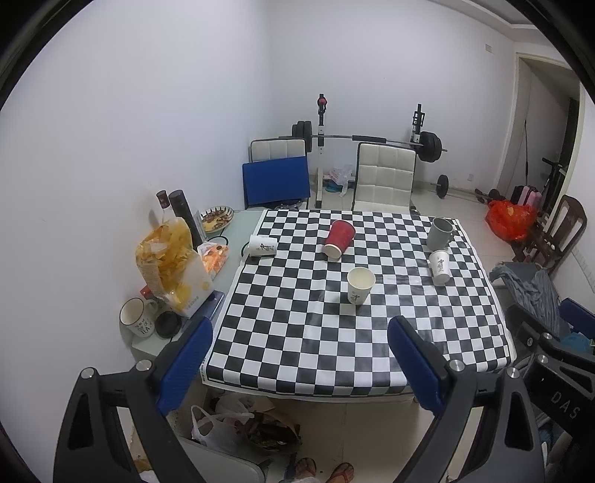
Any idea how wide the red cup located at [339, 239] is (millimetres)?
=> 78 mm
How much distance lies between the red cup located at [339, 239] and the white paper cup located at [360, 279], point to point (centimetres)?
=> 18.4 cm
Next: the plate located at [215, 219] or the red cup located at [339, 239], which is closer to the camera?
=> The red cup
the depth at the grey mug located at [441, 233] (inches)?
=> 27.0 in
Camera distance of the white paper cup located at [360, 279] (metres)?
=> 0.568 m
